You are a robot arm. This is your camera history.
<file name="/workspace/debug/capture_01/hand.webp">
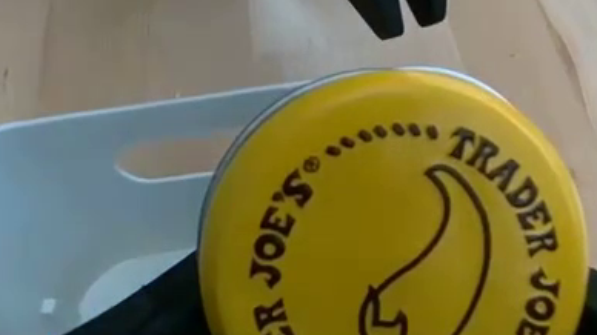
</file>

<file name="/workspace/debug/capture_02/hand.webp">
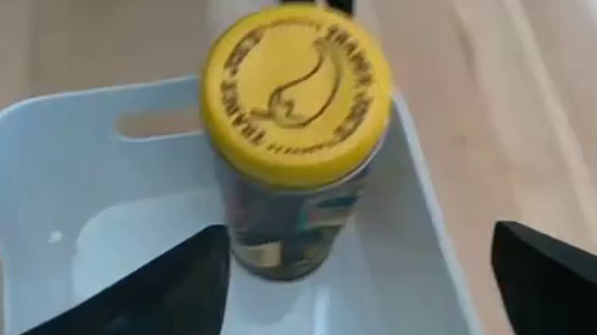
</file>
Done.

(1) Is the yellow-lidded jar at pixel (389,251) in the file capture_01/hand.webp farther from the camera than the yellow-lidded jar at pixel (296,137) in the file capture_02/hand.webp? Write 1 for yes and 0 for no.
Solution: 0
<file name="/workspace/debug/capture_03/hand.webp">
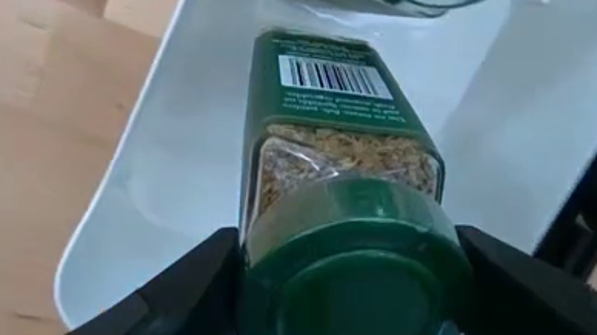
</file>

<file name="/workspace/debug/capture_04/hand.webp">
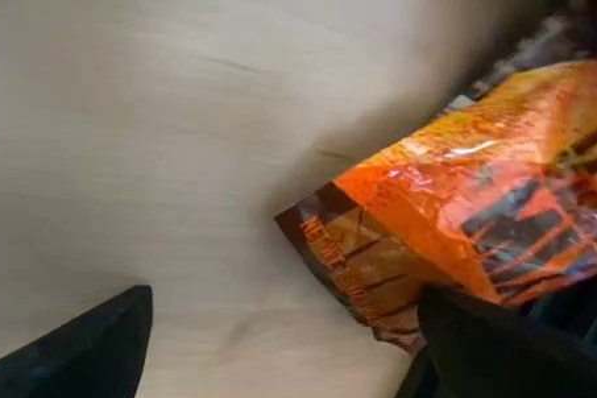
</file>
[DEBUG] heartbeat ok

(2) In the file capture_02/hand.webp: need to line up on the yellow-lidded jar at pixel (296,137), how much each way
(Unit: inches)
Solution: left: 0.5 inches and up: 0.7 inches
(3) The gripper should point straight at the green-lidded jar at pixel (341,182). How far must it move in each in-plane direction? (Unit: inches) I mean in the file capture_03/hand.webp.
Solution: left: 0.2 inches and up: 0.8 inches
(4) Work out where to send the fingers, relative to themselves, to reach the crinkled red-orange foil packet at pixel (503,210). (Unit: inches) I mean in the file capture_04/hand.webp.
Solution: right: 2.0 inches, up: 1.1 inches and back: 0.0 inches
